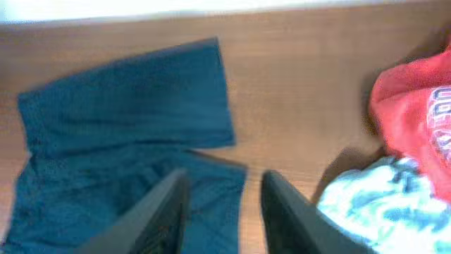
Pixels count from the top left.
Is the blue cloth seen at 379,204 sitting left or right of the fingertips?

right

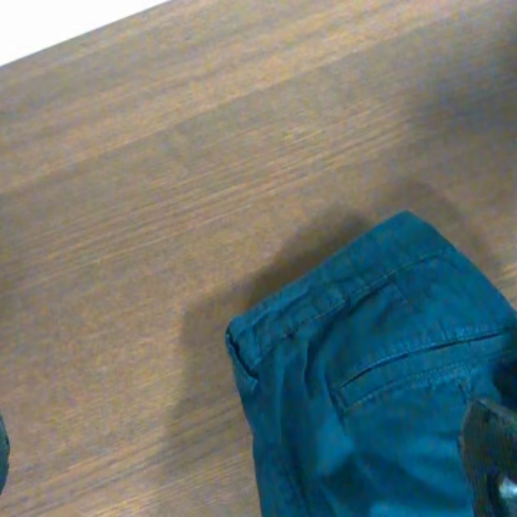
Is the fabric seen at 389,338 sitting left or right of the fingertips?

right

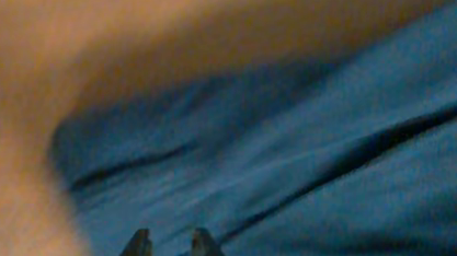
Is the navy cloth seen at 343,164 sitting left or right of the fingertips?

right

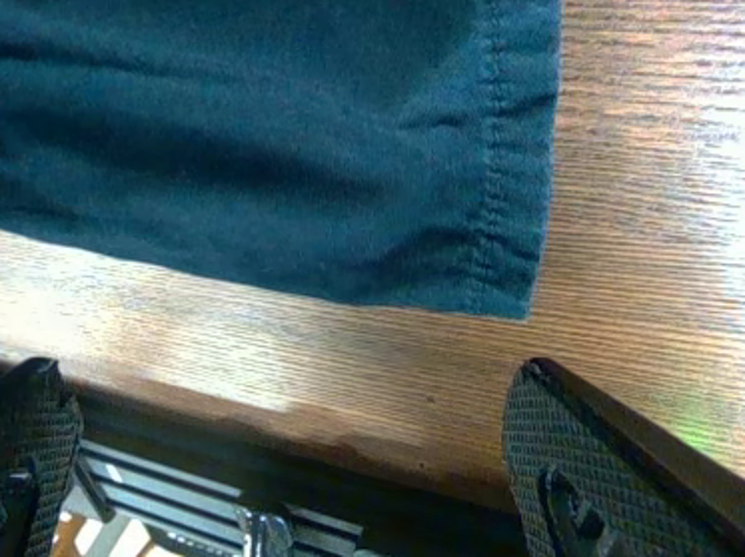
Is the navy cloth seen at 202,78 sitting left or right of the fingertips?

left

